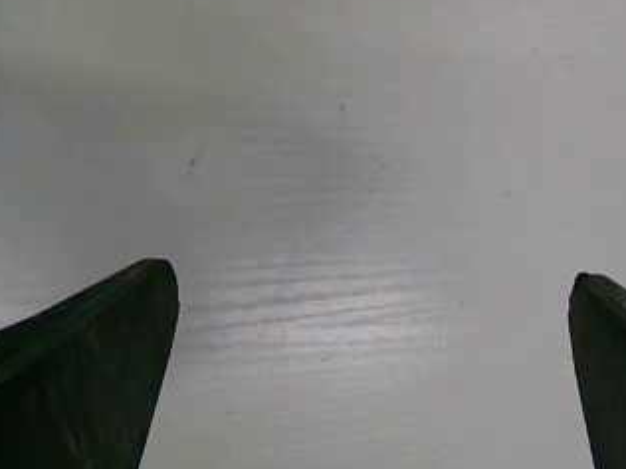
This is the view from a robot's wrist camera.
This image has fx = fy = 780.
closest to cam between point (494, 169) and point (28, 376)? Answer in a sentence.
Answer:
Comparing point (494, 169) and point (28, 376), the smaller distance from the camera belongs to point (28, 376).
Compute the depth of point (8, 309) in camera coordinates. Answer in a sentence.
Answer:
By my estimate, point (8, 309) is 22.5 cm from the camera.
Say the depth of point (197, 48). Answer in a sentence.
Answer:
The estimated depth of point (197, 48) from the camera is 22.2 cm.
Please report the distance between the lens and point (365, 28). Answer in a sentence.
Answer:
From where the picture was taken, point (365, 28) is about 24.0 cm away.
How far away from the viewer does point (28, 206) sit? Answer in a sentence.
Answer:
The distance from the camera to point (28, 206) is 21.8 cm.
I want to know how far point (28, 206) is from point (197, 48). Answer in a sentence.
Answer:
The vector from point (28, 206) to point (197, 48) has a length of 6.3 cm.
i need the depth for point (234, 329)
Answer in a sentence.
Answer:
Along the camera's viewing axis, point (234, 329) is 25.6 cm out.
